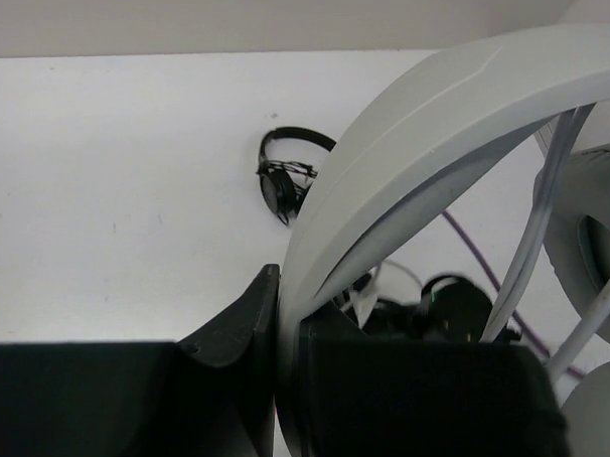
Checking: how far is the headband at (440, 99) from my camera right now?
It's 3.3 inches away.
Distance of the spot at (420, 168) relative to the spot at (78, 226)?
23.7 inches
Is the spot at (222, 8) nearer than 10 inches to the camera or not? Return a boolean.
false
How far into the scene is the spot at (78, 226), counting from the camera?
22.4 inches, roughly.
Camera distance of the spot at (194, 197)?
About 24.2 inches.
